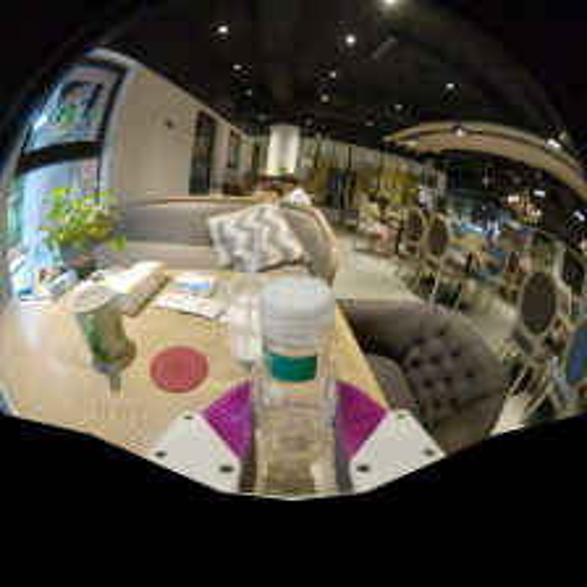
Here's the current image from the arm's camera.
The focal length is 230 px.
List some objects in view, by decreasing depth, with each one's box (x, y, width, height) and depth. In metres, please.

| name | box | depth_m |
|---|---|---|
| round back chair | [351, 194, 21, 52] | 3.656 |
| round back chair | [406, 207, 21, 39] | 2.467 |
| round back chair | [461, 231, 24, 21] | 2.429 |
| round back chair | [425, 212, 28, 55] | 1.997 |
| gray sofa | [94, 197, 244, 86] | 1.367 |
| gray zigzag pillow | [218, 204, 91, 66] | 1.207 |
| dark tufted armchair | [338, 301, 170, 152] | 0.622 |
| white tissue box | [173, 273, 45, 26] | 0.462 |
| white tissue box | [107, 262, 58, 52] | 0.362 |
| red round coaster | [149, 346, 58, 47] | 0.277 |

